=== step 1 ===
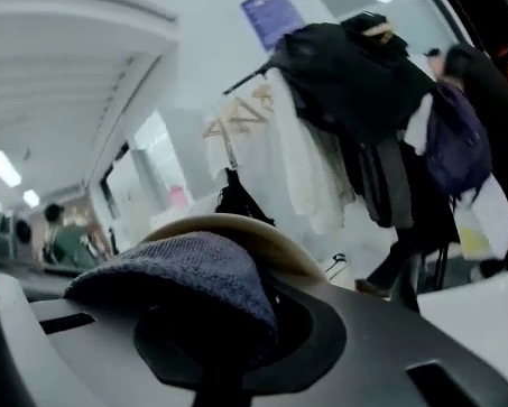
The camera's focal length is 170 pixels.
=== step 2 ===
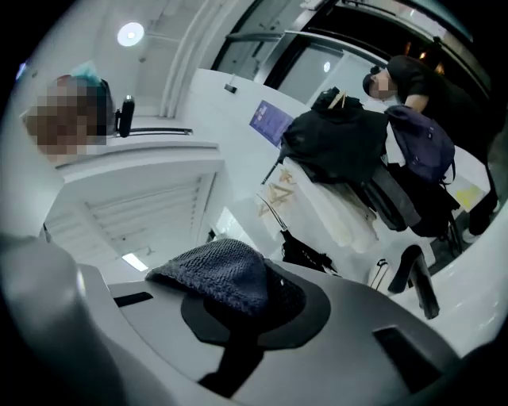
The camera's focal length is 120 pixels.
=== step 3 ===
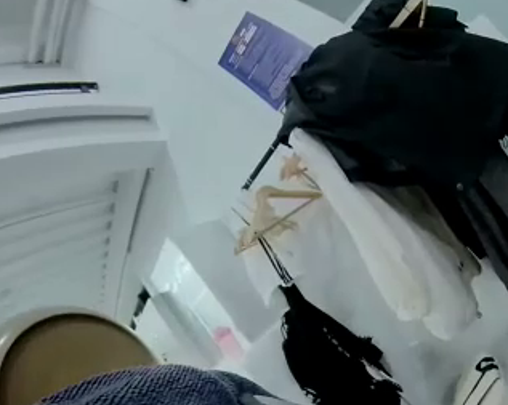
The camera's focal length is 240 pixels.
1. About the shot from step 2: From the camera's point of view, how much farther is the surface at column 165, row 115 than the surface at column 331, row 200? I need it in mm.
1617 mm
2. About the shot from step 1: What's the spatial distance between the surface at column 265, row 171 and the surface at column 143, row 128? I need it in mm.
946 mm
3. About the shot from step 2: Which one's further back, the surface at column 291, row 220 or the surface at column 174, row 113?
The surface at column 174, row 113
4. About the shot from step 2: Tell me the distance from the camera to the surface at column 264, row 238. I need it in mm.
1138 mm
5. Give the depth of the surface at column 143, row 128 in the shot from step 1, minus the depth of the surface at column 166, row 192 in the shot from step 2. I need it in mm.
-600 mm
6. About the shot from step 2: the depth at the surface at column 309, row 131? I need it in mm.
535 mm
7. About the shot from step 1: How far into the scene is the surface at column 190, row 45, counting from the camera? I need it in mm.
950 mm
